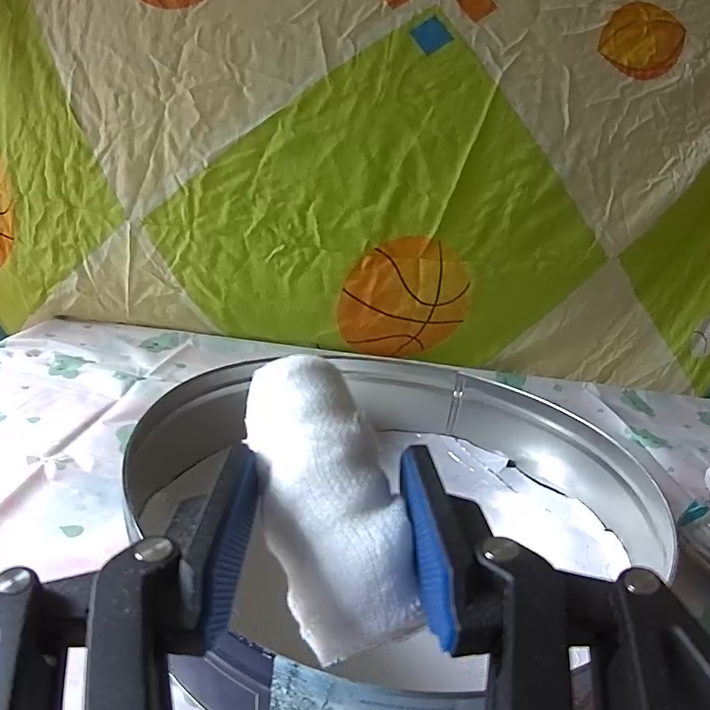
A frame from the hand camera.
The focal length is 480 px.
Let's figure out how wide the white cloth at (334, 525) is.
3.1 cm

